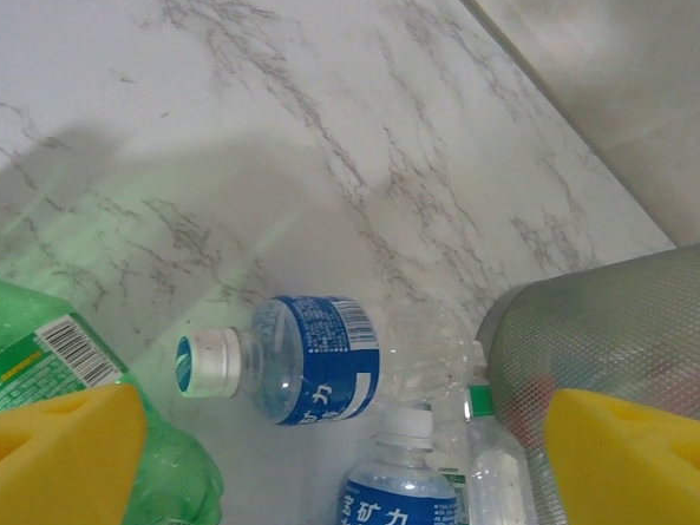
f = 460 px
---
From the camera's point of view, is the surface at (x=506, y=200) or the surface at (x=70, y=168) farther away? The surface at (x=506, y=200), I'd say.
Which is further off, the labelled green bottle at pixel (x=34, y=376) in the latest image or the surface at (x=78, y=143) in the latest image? That would be the surface at (x=78, y=143) in the latest image.
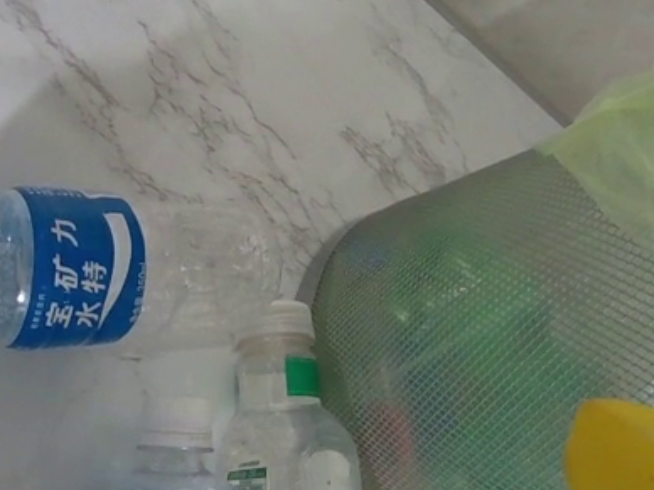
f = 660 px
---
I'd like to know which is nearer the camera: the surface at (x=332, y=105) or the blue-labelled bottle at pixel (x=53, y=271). The blue-labelled bottle at pixel (x=53, y=271) is closer.
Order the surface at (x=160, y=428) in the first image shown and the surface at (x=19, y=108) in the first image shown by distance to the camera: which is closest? Looks like the surface at (x=160, y=428) in the first image shown.
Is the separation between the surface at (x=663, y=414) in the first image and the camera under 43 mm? No
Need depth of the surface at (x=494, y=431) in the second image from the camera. Its depth is about 278 mm.
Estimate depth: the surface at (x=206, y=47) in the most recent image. 377 mm, roughly.
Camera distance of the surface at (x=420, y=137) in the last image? Around 505 mm.
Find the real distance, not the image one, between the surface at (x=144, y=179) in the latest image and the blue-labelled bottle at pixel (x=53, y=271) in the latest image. Approximately 115 mm.
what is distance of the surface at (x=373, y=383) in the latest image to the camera Looks like 328 mm.
